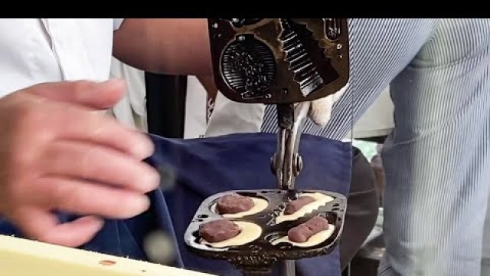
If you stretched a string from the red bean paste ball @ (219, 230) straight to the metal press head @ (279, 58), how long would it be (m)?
Approx. 0.20 metres.
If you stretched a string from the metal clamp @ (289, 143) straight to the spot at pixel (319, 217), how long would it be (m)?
Approx. 0.13 metres.
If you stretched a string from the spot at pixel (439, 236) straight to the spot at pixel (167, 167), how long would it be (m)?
Approx. 0.46 metres.
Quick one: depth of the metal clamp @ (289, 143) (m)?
Approx. 1.31 metres.
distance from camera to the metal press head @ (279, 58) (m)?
Approx. 1.15 metres.
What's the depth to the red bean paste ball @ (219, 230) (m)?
Approx. 1.17 metres.
